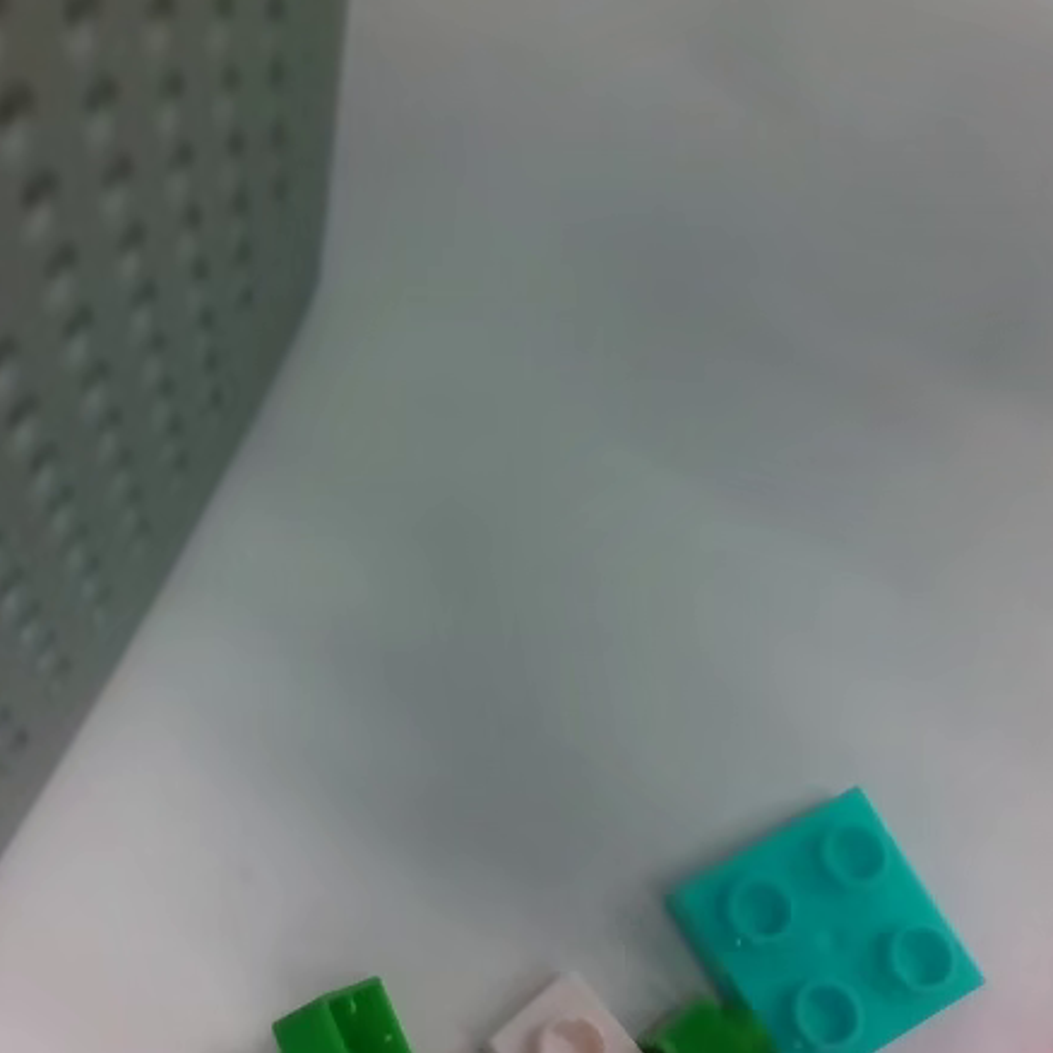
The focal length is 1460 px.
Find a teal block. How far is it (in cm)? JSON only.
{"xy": [816, 926], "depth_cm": 19.9}
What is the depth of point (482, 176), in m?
0.241
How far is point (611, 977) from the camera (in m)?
0.203
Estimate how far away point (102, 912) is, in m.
0.201
